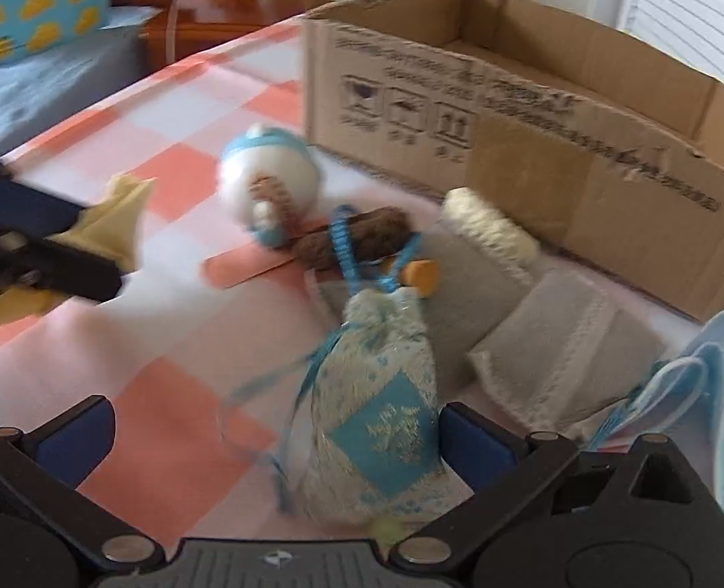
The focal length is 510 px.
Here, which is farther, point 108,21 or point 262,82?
point 108,21

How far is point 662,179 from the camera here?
0.18 metres

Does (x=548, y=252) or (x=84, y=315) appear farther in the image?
(x=548, y=252)

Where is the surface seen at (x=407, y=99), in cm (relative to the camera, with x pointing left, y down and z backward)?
(-2.3, -8.8, -21.6)

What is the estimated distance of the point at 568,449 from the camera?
9.5cm

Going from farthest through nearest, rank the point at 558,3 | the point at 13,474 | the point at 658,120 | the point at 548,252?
the point at 558,3, the point at 658,120, the point at 548,252, the point at 13,474

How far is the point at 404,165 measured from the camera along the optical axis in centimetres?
24.1

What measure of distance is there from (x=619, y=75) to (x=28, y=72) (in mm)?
677

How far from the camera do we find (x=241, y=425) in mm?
153

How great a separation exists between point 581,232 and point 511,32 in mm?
258

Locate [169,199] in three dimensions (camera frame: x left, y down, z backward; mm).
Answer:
(94, -47, -231)

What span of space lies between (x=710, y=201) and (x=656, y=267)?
0.139 ft

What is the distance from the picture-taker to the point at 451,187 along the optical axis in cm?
23.5

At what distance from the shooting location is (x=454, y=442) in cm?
12.9

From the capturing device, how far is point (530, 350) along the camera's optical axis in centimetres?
16.2

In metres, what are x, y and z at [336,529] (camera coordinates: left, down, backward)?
(0.005, 0.068, -0.133)

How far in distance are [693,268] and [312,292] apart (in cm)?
16.9

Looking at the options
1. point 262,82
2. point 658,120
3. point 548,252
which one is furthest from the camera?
point 658,120

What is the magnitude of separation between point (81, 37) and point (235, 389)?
0.69 metres

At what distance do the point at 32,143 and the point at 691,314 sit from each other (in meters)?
0.39

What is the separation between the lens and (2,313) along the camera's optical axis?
4.92 inches

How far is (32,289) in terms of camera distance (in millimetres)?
129

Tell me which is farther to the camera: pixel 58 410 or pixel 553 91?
pixel 553 91
